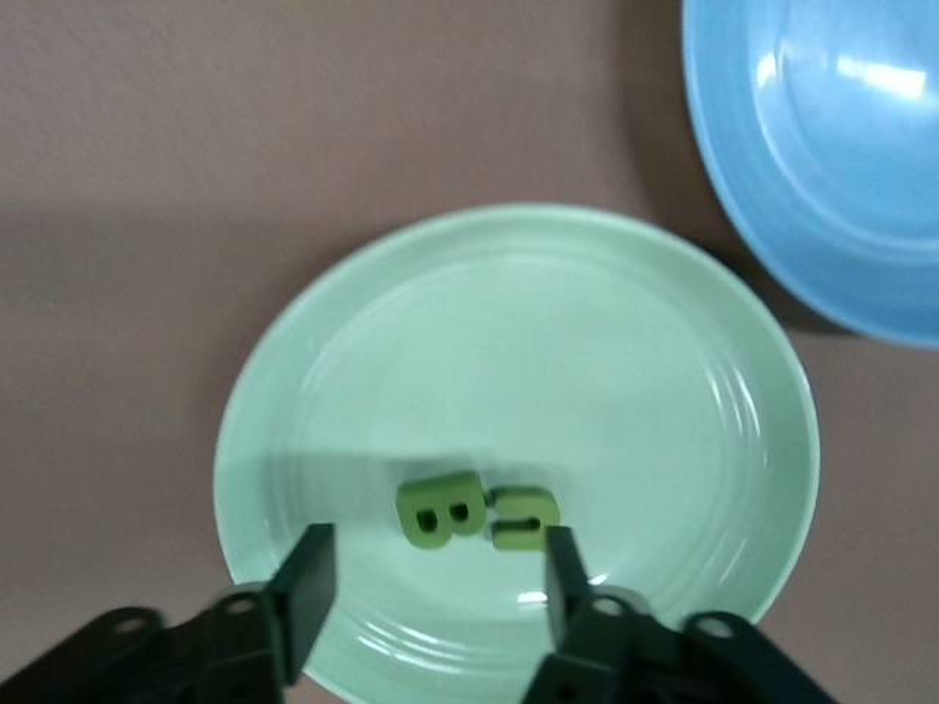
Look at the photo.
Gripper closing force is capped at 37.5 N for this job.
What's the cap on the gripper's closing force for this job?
The closing force is capped at 37.5 N.

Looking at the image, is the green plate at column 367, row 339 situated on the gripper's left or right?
Left

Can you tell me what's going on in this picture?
A black two-fingered gripper hovers over a pale green plate holding two small green letter-shaped pieces, with part of a blue dish at the upper right on a brownish surface.

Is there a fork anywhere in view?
No, there is no fork in view.

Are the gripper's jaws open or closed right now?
The gripper's jaws are open.

